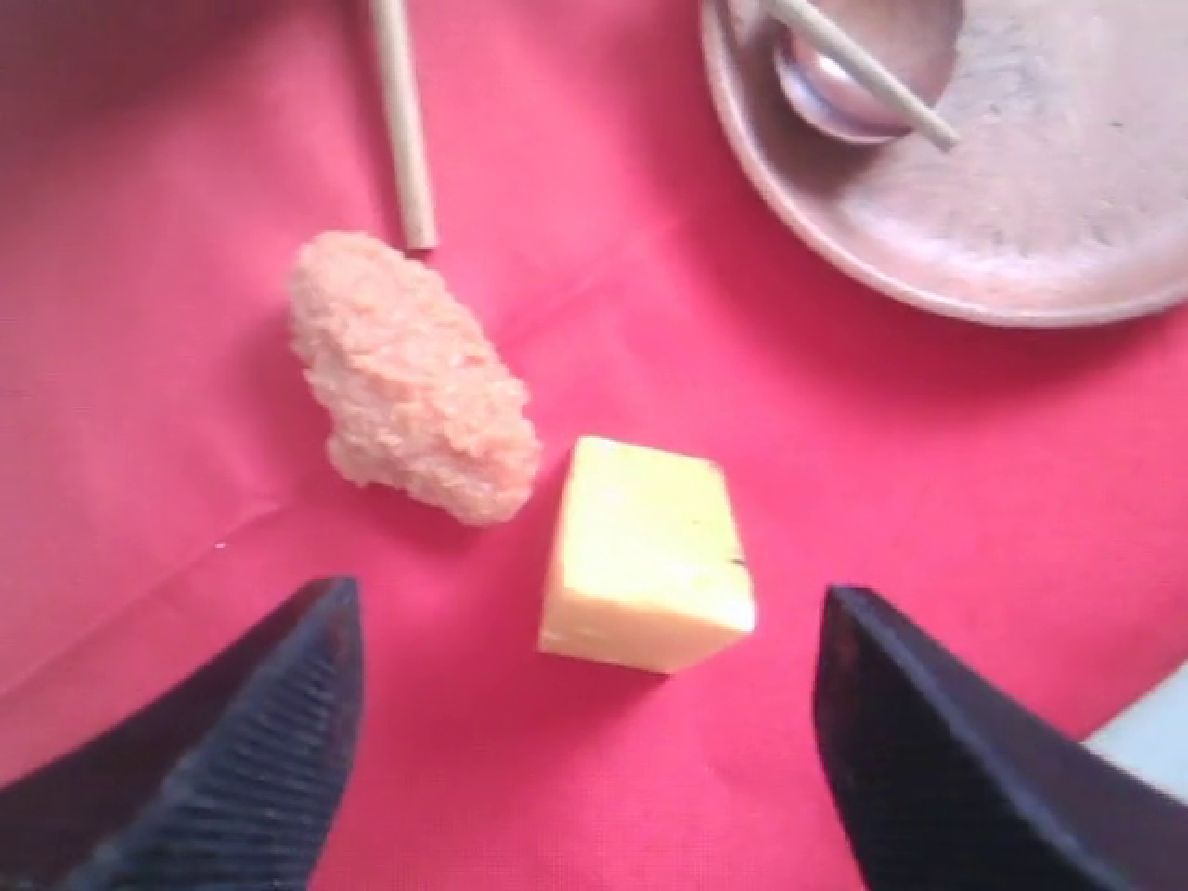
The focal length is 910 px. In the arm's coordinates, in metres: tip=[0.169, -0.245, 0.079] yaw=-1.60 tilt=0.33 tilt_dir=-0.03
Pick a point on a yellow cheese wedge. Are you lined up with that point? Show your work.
Yellow cheese wedge: pixel (650, 593)
Going straight down, the gripper lands at: (600, 589)
Error right in the image ≈ 0.008 m
Error up in the image ≈ -0.001 m
Image right, in the arm's axes = (cos(yaw), sin(yaw)) = (cos(-1.60), sin(-1.60)) = (-0.029, -1.000)
Image up, in the arm's axes = (-sin(yaw), cos(yaw)) = (1.000, -0.029)
Move = error right × image right + error up × image up = 0.008 × (-0.029, -1.000) + (-0.001) × (1.000, -0.029) = (-0.001, -0.008) m
New position = tip + move = (0.169, -0.245) + (-0.001, -0.008) = (0.168, -0.253) m
Length of the move = √((-0.001)² + (-0.008)²) = 0.008 m
Lined up (within 0.02 m)? 0.008 < 0.02, so yes
